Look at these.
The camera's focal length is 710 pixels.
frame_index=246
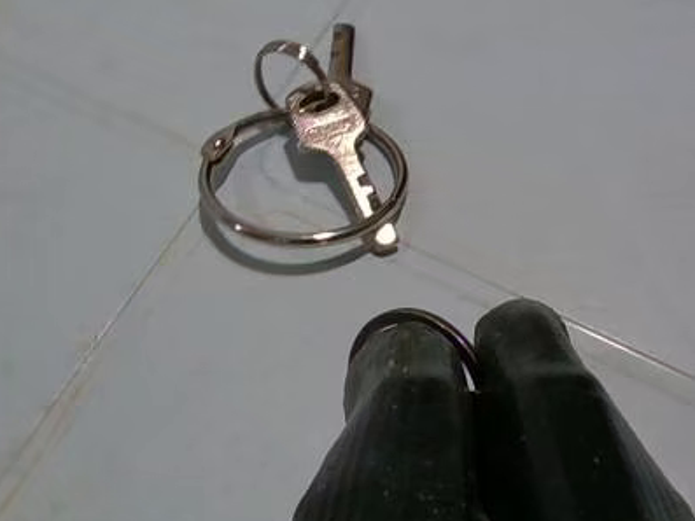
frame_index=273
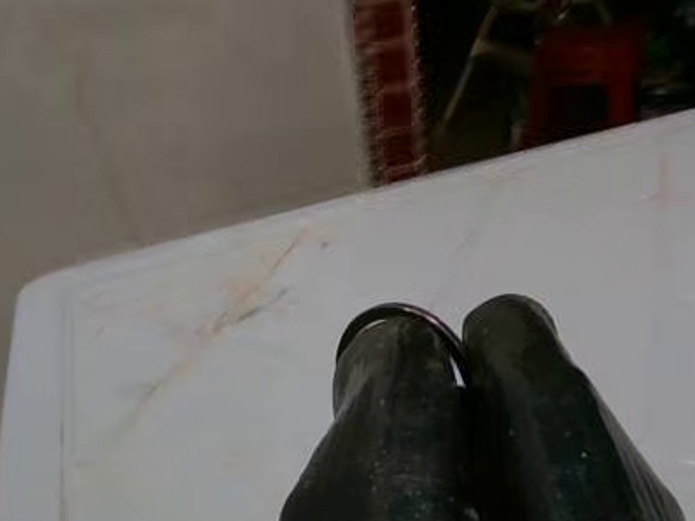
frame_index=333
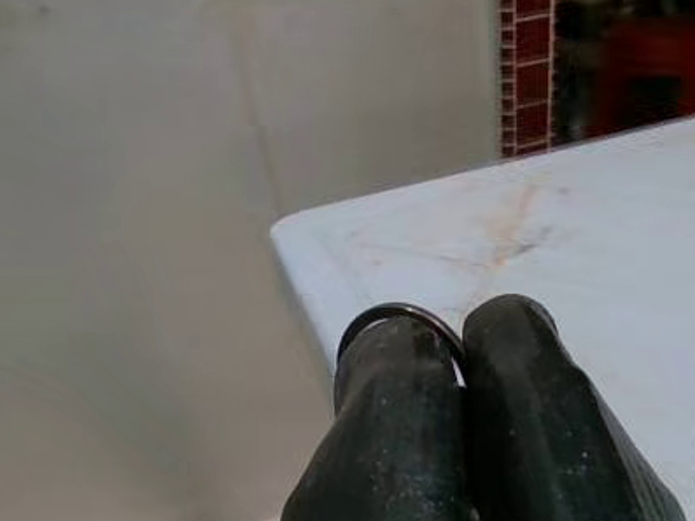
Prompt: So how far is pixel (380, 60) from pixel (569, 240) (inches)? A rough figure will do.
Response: 20 inches

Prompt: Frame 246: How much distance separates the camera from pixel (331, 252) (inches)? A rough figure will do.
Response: 5 inches

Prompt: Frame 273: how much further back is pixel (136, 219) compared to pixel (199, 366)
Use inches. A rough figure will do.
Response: 20 inches

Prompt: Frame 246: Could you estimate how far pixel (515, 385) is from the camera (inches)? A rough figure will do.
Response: 3 inches

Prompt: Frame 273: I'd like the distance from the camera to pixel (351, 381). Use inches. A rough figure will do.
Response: 3 inches

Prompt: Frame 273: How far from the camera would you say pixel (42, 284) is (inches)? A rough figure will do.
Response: 17 inches

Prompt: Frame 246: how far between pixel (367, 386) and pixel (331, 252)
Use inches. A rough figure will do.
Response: 2 inches

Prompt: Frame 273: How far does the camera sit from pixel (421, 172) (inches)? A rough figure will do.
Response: 34 inches

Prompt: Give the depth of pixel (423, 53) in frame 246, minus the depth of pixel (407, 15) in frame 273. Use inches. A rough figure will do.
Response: -24 inches

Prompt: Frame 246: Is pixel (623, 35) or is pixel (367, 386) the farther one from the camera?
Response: Pixel (623, 35)

